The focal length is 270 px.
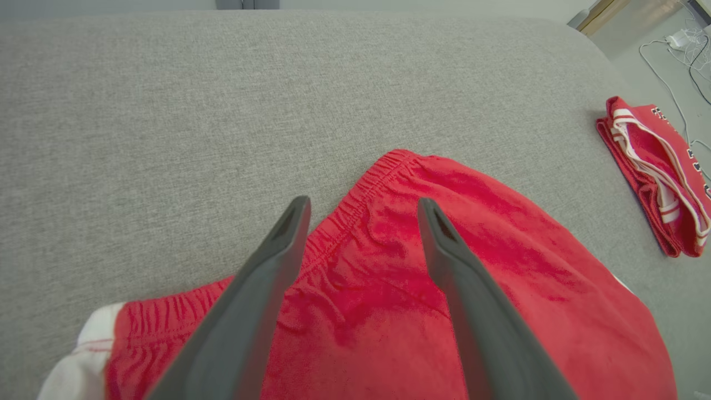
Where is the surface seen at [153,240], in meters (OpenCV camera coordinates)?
(-0.102, 0.025, 0.134)

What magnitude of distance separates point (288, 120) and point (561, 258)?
21.4 centimetres

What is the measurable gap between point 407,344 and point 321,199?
0.303ft

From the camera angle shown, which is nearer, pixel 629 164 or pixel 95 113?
pixel 95 113

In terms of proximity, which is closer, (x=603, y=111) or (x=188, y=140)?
(x=188, y=140)

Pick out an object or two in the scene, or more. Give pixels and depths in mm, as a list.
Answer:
- red shorts (500, 267): 167 mm

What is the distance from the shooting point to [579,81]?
13.18 inches

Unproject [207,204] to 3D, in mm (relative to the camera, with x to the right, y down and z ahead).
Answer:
(-81, 7, 148)

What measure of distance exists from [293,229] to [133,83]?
0.541 ft

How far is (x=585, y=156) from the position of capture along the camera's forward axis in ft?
0.888

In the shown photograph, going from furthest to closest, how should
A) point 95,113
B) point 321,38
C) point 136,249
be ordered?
point 321,38 → point 95,113 → point 136,249

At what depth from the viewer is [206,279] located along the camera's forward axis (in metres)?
0.134

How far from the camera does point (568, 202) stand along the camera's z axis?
23.5 centimetres

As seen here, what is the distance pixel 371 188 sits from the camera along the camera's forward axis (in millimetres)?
169

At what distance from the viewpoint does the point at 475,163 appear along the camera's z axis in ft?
0.712

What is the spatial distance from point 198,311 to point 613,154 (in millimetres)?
407

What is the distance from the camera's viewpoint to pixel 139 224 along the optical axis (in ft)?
0.442

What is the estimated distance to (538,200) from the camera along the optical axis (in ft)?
0.733
